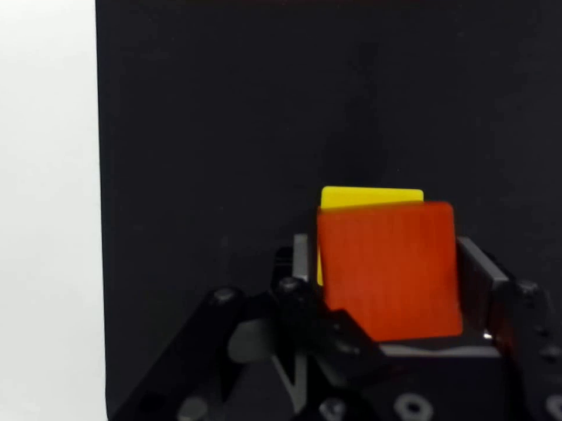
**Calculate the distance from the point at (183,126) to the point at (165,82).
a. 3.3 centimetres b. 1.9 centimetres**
a.

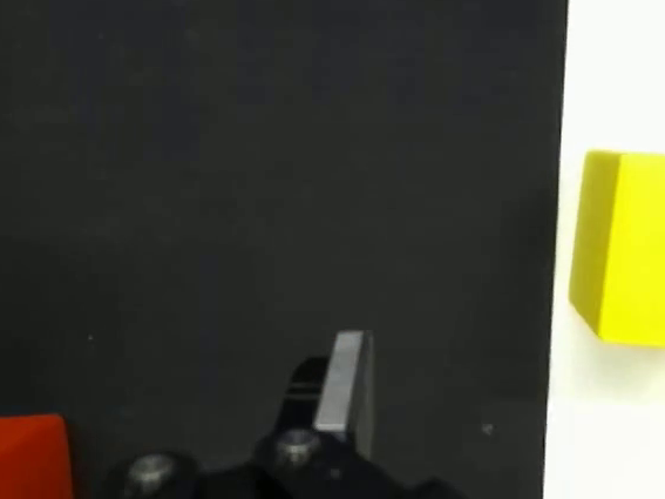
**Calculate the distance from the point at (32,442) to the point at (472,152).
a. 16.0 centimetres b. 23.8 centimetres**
a.

